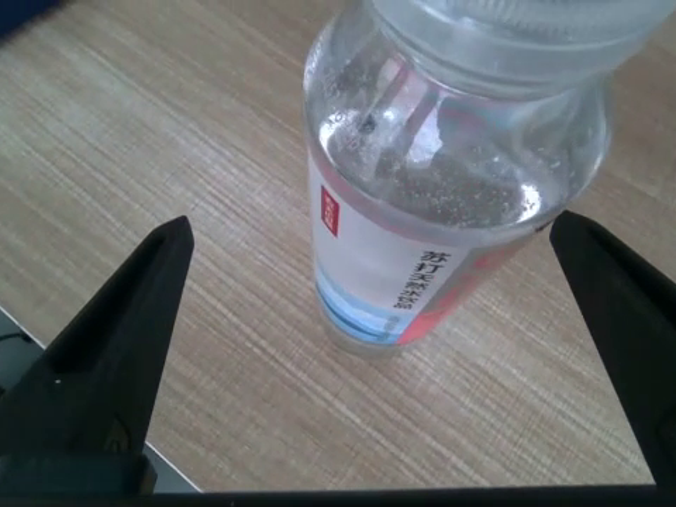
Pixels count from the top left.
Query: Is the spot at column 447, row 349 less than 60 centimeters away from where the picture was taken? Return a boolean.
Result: True
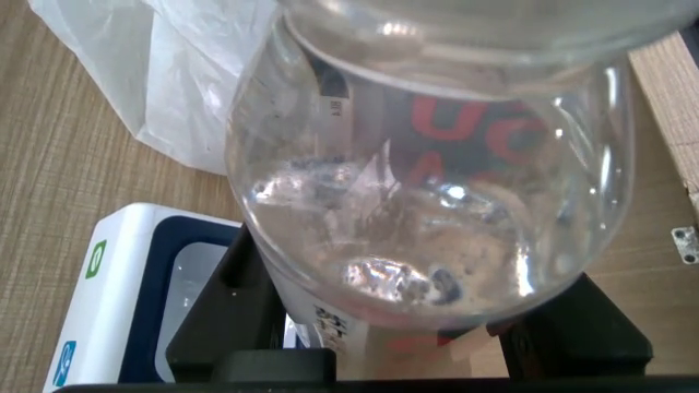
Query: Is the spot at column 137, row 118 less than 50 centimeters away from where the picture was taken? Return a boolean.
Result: True
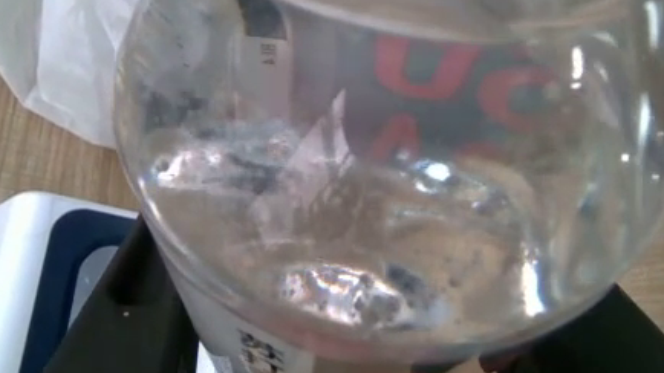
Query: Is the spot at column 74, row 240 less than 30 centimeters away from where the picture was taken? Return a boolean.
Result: True
